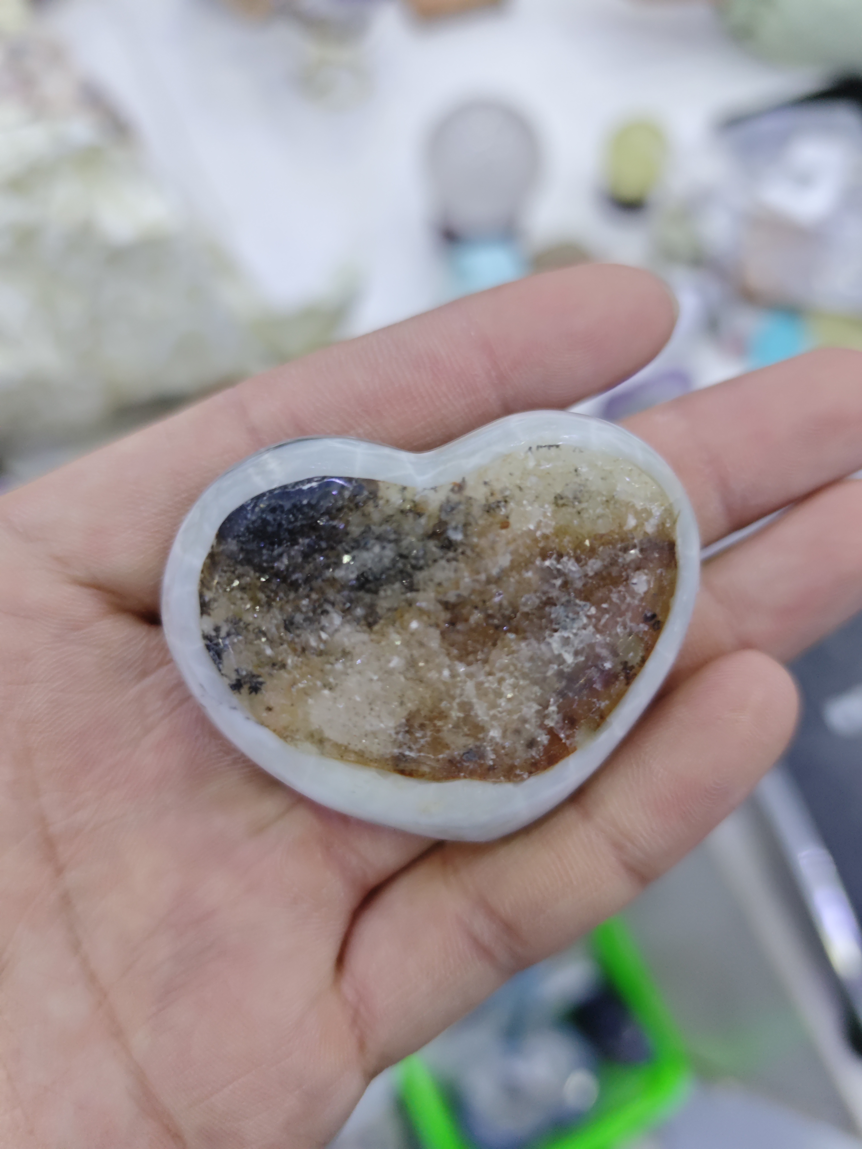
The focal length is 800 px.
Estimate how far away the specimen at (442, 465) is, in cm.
9.6
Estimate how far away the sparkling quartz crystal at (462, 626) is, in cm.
9.6
